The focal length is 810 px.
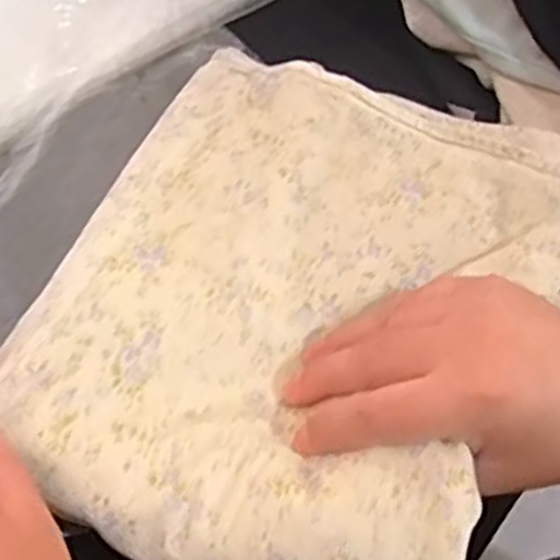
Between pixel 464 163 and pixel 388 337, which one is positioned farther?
pixel 464 163

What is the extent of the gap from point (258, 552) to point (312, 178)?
0.574 ft

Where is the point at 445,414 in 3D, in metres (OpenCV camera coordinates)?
(0.061, 0.049, 0.300)

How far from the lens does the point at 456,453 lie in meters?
0.305

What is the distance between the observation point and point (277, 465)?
0.321 meters

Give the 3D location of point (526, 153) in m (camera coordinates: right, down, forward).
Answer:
(0.122, -0.062, 0.393)

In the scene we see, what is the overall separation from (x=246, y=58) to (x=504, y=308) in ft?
0.706

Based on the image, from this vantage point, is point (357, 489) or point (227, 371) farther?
point (227, 371)

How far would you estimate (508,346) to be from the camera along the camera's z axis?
0.987 ft

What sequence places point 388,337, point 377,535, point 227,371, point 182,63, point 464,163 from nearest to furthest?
point 377,535 < point 388,337 < point 227,371 < point 464,163 < point 182,63

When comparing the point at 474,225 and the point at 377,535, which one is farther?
the point at 474,225

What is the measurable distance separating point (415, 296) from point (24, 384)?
0.166 meters

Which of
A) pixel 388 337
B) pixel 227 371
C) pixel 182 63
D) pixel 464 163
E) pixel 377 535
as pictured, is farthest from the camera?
pixel 182 63

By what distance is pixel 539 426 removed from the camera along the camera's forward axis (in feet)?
0.997

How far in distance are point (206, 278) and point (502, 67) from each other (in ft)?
0.786

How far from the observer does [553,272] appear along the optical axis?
37.5cm

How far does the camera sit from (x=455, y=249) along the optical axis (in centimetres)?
38.3

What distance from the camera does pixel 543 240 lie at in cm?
37.5

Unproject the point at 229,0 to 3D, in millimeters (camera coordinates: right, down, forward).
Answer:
(-34, -190, 541)

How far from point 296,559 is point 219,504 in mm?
35

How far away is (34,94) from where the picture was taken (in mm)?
453

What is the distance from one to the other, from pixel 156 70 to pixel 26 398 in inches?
7.84

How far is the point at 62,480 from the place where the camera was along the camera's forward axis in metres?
0.324
